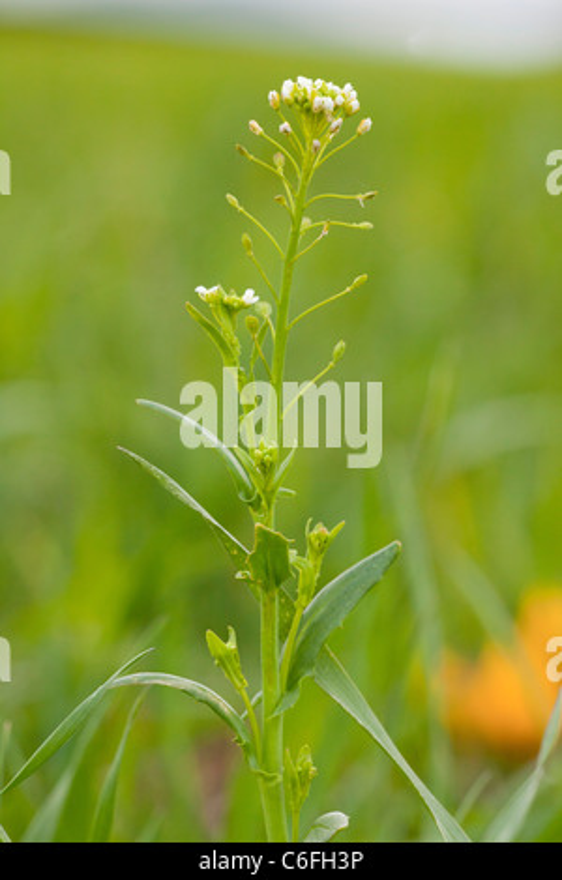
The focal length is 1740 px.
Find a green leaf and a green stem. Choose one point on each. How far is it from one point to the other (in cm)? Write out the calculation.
Green leaf: at (381, 736), depth ≈ 29.9 cm
Green stem: at (272, 598), depth ≈ 30.0 cm
Gap across the image ≈ 3.0 cm
Depth gap = 30.0 − 29.9 = 0.1 cm
Straight-line distance = √(gap across the image² + depth gap²) = √(3.0² + 0.1²) = 3.0 cm
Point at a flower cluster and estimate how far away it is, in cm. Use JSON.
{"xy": [317, 98], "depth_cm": 28.7}
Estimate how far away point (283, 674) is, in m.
0.30
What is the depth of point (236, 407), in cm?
29.9
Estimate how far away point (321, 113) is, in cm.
28.9
